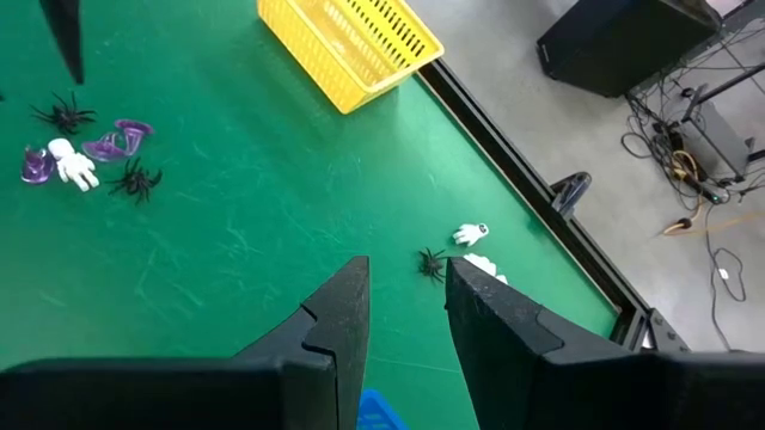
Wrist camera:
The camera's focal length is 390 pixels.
the black spider at pixel (x=432, y=264) offset left or right:
33 mm to the right
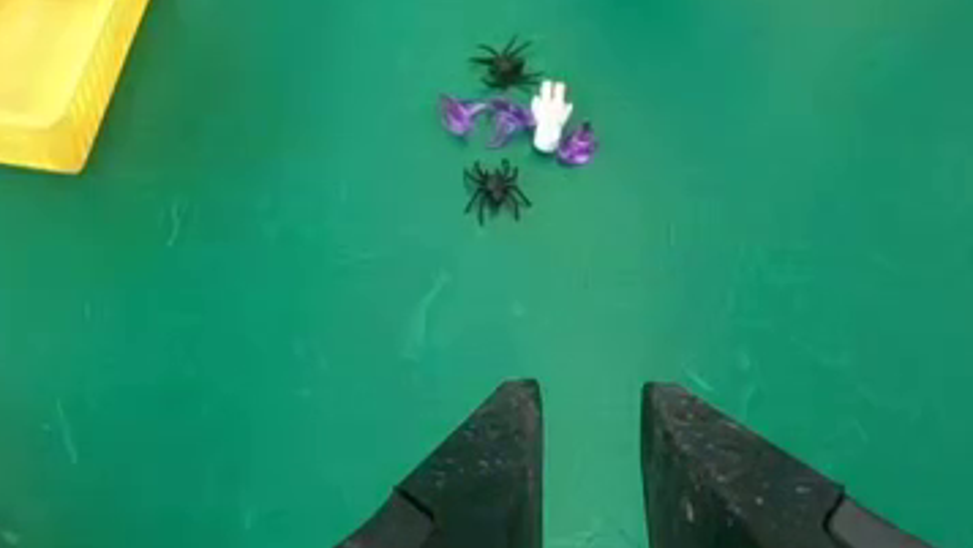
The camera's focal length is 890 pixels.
the black spider at pixel (x=491, y=186) offset left or right:
21 mm to the left
